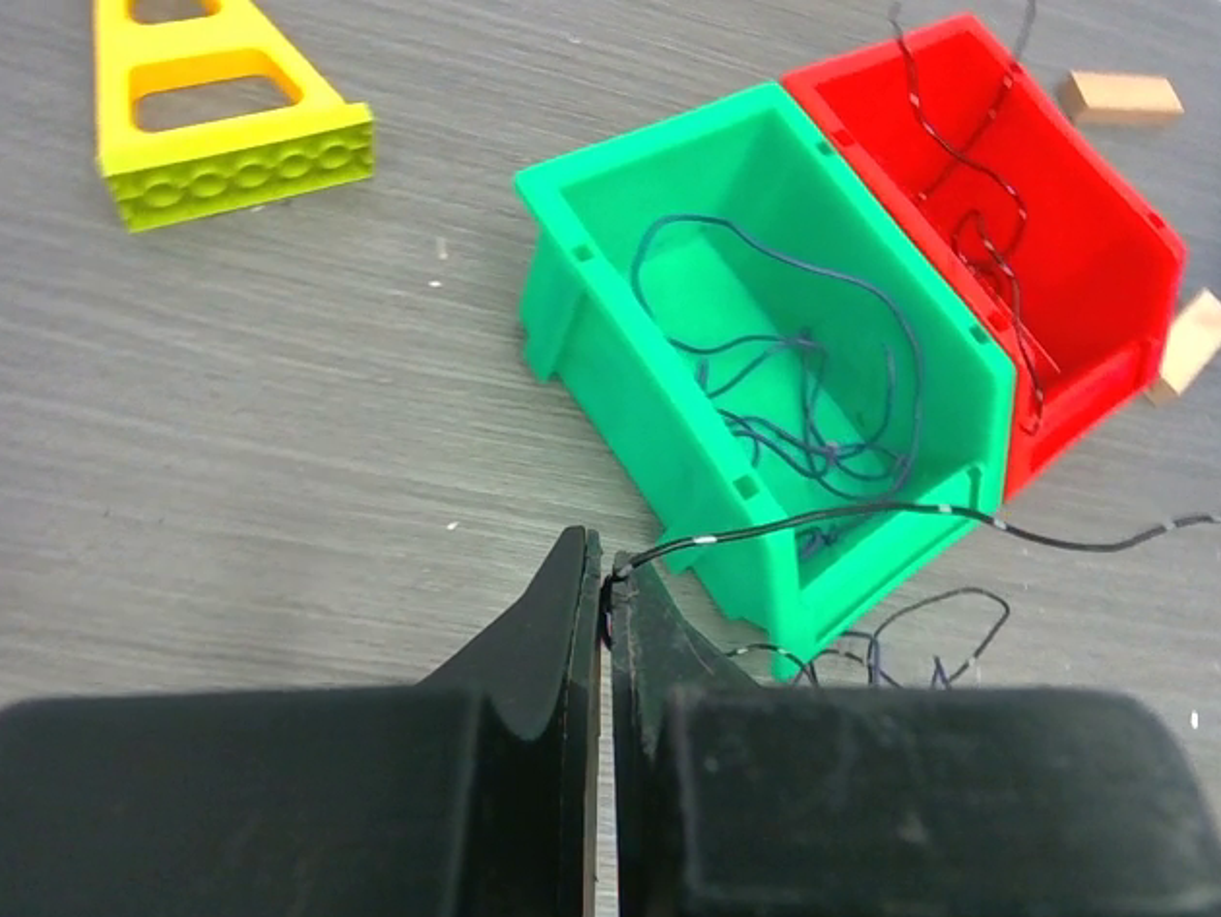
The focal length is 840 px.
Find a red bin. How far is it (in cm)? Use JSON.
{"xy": [1094, 252], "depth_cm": 36.5}
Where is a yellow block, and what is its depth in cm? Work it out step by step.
Location: (187, 173)
Edges: (98, 116), (370, 110)
Apparent size = √((370 - 98)² + (116 - 110)²) = 272 px
Real size ≈ 9.8 cm
Distance = focal length × real size / apparent size = 840 × 9.8 / 272 = 30.3 cm
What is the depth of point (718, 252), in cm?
37.5
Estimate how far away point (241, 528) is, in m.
0.281
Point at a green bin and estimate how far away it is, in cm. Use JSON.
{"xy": [735, 163], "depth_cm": 33.2}
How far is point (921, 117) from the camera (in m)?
0.375
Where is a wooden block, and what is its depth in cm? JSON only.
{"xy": [1105, 97], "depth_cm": 48.1}
